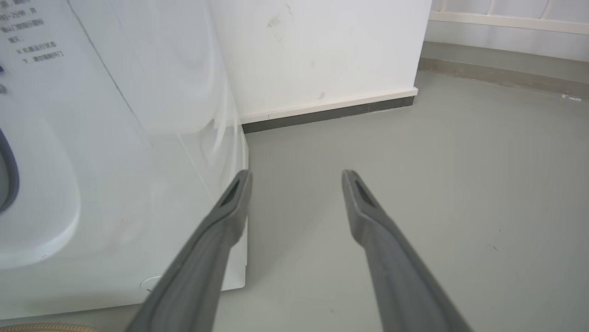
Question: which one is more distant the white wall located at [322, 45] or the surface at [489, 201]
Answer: the white wall located at [322, 45]

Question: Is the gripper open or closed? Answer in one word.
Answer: Open

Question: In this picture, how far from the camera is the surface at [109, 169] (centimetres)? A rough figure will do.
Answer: 22 cm

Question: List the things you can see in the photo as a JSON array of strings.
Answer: ["gripper fingers", "white appliance", "printed text", "grey floor", "white wall or panel", "dark strip along the bottom of the wall or panel"]

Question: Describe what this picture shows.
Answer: Two grey gripper fingers reach over a plain grey floor, with a glossy white appliance on the left and a white wall or panel behind it.

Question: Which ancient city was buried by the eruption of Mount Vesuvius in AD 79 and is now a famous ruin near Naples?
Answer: The city was Pompeii.

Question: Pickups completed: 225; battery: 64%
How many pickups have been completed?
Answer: 225 pickups

